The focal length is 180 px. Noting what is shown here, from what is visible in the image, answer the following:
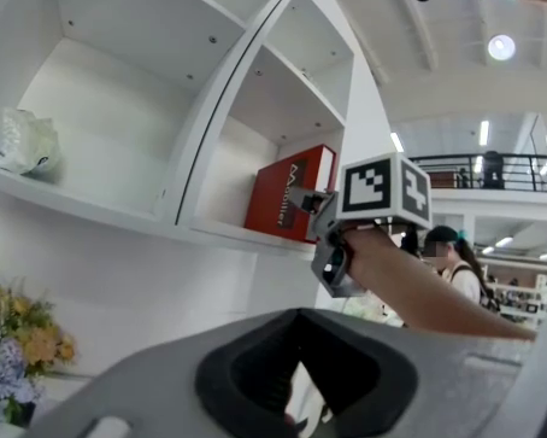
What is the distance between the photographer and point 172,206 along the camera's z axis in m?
0.187

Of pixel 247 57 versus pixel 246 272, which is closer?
pixel 247 57

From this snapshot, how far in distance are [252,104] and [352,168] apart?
1.111ft

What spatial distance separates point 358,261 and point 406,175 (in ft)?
0.346

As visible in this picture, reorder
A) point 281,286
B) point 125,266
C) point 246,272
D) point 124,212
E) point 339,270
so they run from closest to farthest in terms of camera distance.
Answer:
point 124,212, point 339,270, point 125,266, point 281,286, point 246,272

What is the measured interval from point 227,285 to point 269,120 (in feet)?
1.519

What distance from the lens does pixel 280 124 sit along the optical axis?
45.2cm

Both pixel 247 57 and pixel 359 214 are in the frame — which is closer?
pixel 359 214

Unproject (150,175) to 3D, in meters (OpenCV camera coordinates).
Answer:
(-0.271, -0.094, 0.357)

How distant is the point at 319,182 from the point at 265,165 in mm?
289

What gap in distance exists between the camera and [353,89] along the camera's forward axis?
40.5 cm

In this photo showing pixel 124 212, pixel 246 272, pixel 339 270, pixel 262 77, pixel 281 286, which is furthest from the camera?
pixel 246 272

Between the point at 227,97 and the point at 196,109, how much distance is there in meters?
0.055

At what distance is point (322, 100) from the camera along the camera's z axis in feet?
1.074

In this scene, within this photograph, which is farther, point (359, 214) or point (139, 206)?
point (139, 206)

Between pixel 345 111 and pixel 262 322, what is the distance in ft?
1.584

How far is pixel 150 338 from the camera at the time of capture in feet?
1.178

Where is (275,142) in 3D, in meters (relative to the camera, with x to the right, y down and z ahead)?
(0.003, -0.239, 0.548)

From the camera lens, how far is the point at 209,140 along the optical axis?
205mm

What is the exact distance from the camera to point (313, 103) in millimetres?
340

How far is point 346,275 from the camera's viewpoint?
20.4cm

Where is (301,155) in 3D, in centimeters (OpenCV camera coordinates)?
(5.2, -12.1, 32.9)

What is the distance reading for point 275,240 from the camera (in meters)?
0.274
